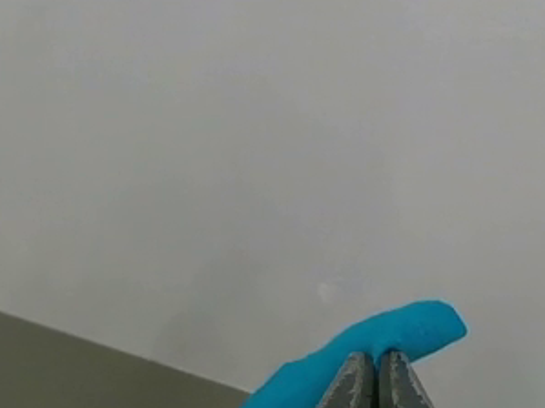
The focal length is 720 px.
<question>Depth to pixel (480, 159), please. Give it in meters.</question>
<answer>0.35 m or so.</answer>
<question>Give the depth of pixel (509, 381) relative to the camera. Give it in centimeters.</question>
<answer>Roughly 47 cm from the viewpoint.</answer>
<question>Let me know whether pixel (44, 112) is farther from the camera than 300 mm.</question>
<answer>yes</answer>
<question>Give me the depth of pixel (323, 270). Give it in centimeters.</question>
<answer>Around 45 cm.</answer>
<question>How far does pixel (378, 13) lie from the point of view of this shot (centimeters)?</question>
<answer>31 cm or so.</answer>
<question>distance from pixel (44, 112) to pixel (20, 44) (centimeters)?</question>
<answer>I get 4 cm.</answer>
